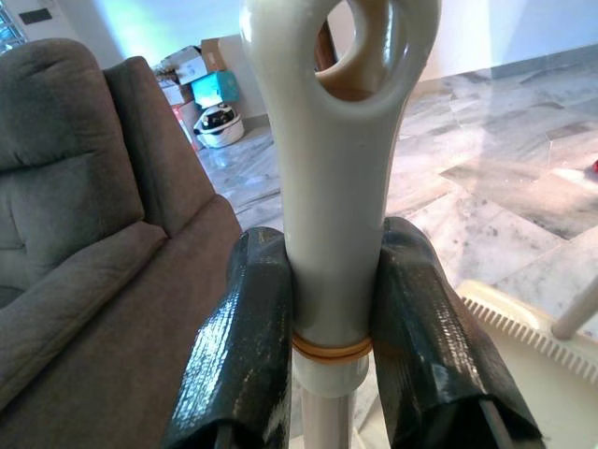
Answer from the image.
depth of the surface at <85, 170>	776 millimeters.
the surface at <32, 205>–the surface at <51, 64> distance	300 millimeters.
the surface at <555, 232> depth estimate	1107 millimeters.
